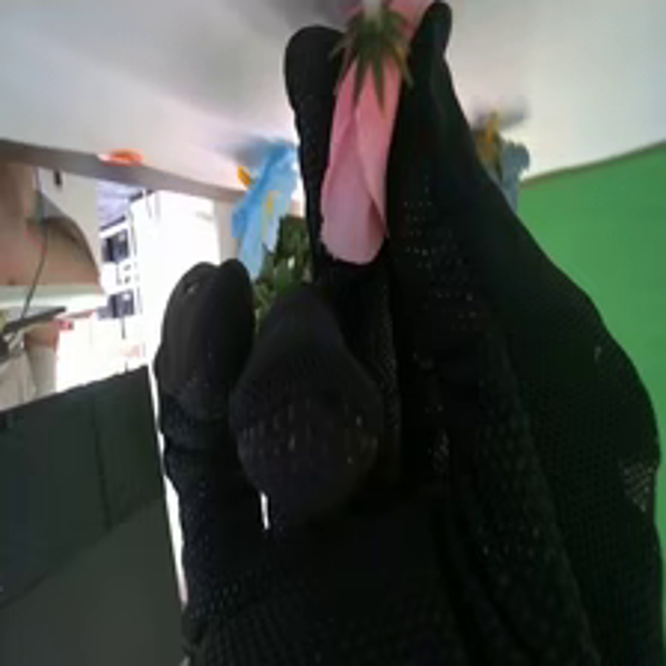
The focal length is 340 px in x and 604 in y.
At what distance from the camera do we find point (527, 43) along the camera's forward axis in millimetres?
130

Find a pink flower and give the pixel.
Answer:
(361, 165)

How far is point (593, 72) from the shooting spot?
0.514 feet

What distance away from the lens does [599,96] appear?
0.588ft

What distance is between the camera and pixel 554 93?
16.8cm
